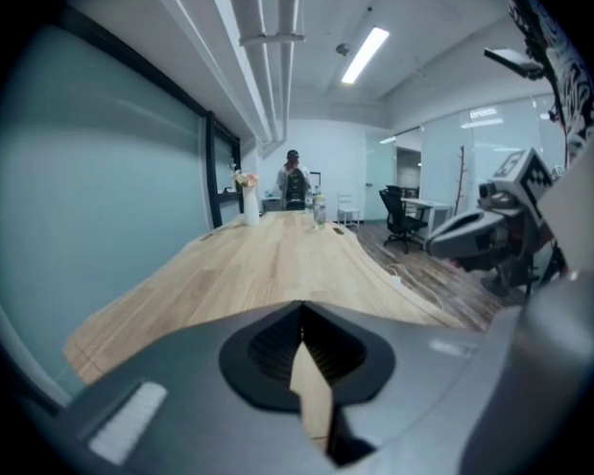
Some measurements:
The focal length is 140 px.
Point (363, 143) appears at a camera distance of 294 centimetres.
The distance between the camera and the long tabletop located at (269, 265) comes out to 42 centimetres.
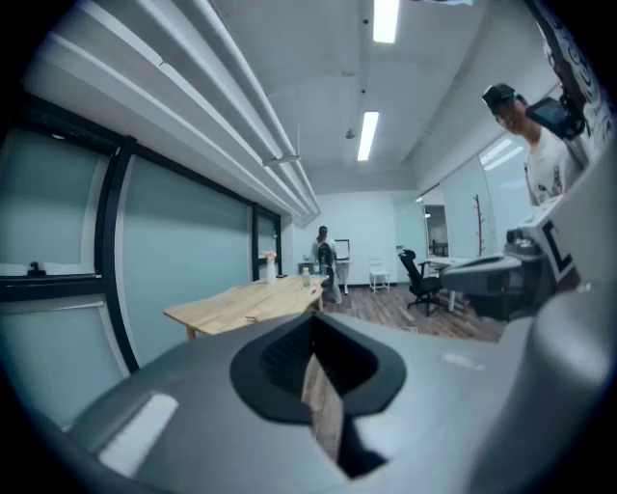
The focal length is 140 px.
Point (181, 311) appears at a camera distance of 62 centimetres.
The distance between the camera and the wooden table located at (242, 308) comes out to 76 centimetres.
